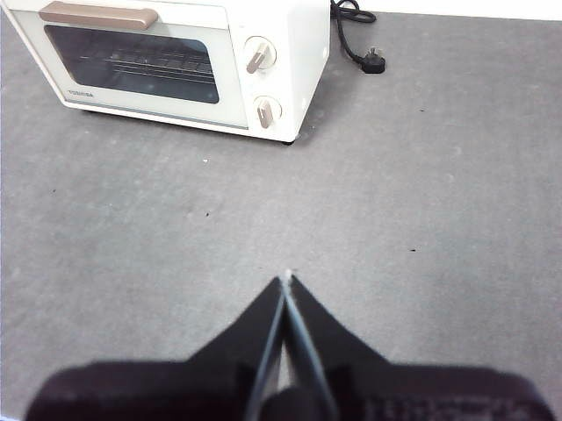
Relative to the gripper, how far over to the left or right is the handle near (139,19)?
Left: 15.1 centimetres.

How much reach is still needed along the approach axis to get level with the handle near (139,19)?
33.4 centimetres.

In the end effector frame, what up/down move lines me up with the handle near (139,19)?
Up: 10.6 centimetres.

